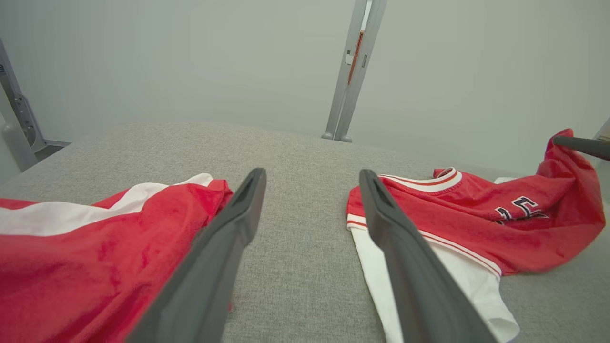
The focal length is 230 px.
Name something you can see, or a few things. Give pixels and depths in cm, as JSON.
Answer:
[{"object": "jersey", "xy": [477, 210], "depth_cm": 27.0}]

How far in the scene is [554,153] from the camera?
0.995ft

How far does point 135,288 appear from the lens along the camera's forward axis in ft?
0.44

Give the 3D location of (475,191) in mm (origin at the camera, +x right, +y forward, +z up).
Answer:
(219, 291, -34)

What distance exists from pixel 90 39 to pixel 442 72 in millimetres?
1043

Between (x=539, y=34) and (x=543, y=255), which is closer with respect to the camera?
(x=543, y=255)

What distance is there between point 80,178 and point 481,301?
1.452 ft

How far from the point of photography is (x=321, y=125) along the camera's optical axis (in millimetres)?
791

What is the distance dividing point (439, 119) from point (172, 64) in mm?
867

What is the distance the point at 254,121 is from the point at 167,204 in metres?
0.61

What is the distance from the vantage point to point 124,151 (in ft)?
1.05

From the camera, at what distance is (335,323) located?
18.1 centimetres

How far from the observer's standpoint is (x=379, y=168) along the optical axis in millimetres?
384

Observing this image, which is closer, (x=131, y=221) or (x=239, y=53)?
(x=131, y=221)

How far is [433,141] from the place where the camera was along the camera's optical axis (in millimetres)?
822

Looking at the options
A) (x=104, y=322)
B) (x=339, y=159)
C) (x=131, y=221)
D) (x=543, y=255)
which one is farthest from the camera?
(x=339, y=159)

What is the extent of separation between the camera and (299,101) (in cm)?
74.5

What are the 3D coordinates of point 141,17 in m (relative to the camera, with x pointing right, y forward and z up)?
(-0.444, 0.614, 0.404)
